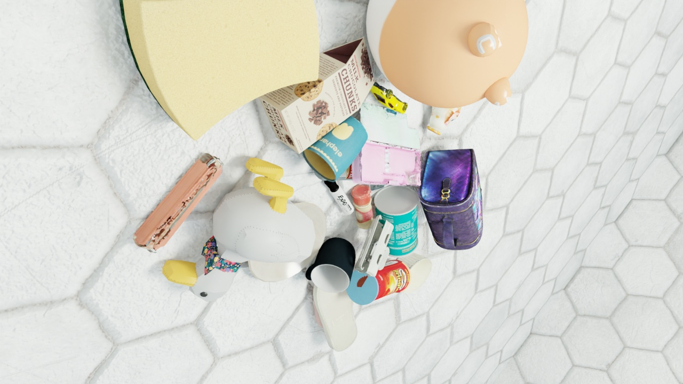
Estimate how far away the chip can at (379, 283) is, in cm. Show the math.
Edges: (346, 291), (410, 274)
True size across the view: about 16.2 cm
Apparent size = sqrt((410 - 346)^2 + (291 - 274)^2) = 66 px
Focal length: about 490 px
Depth = focal length * true size / apparent size = 490 * 16.2 / 66 = 120.3 cm
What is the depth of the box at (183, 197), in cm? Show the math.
Edges: (216, 158), (142, 247)
True size across the view: about 18.4 cm
Apparent size = sqrt((216 - 142)^2 + (247 - 158)^2) = 116 px
Depth = focal length * true size / apparent size = 490 * 18.4 / 116 = 77.7 cm
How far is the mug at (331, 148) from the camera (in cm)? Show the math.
Edges: (313, 170), (365, 129)
True size across the view: about 12.0 cm
Apparent size = sqrt((365 - 313)^2 + (170 - 129)^2) = 66 px
Depth = focal length * true size / apparent size = 490 * 12.0 / 66 = 89.1 cm
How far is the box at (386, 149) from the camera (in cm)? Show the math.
Edges: (385, 107), (385, 185)
True size across the view: about 16.1 cm
Apparent size = 185 - 107 = 78 px
Depth = focal length * true size / apparent size = 490 * 16.1 / 78 = 101.1 cm
